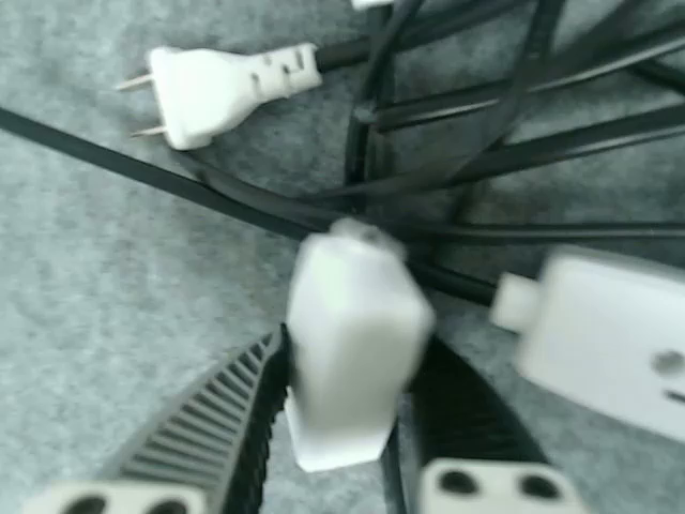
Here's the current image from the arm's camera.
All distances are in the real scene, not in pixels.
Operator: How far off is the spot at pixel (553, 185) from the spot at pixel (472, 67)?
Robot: 1.4 in
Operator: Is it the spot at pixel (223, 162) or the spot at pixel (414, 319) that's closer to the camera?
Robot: the spot at pixel (414, 319)
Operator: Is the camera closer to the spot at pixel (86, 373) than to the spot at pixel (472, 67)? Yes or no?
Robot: no
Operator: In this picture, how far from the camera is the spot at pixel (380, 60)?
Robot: 4.5 in
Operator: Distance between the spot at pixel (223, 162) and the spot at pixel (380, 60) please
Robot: 2.1 in
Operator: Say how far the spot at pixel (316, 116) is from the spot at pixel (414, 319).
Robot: 2.5 in
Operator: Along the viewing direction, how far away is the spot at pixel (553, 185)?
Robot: 4.6 in
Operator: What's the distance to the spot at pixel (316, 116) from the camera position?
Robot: 5.1 in
